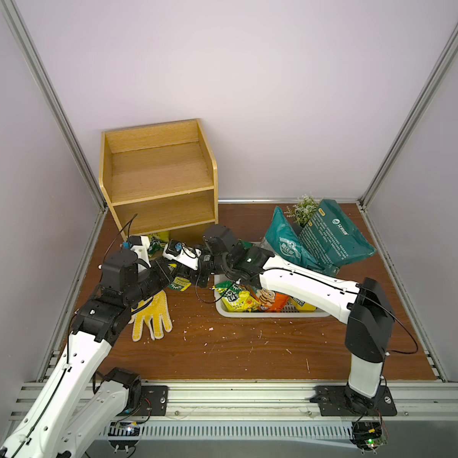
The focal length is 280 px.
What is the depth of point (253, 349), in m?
0.842
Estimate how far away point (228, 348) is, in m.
0.843
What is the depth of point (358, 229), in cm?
74.0
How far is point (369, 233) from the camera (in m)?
1.169
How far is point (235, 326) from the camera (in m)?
0.886
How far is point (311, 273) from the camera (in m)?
0.535
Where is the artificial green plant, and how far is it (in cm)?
(302, 212), 96.4 cm
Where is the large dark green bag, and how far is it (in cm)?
(331, 238), 77.5 cm
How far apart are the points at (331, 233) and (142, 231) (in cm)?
58.8
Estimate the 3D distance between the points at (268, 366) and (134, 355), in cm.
40.3
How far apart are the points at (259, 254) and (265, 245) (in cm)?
23.5
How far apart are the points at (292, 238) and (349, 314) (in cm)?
34.3
